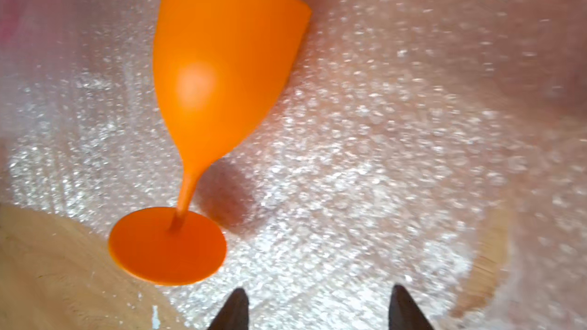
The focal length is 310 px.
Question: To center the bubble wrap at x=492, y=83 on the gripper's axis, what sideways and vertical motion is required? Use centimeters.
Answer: right by 9.1, then up by 3.3

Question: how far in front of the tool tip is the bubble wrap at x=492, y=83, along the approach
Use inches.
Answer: 4.0

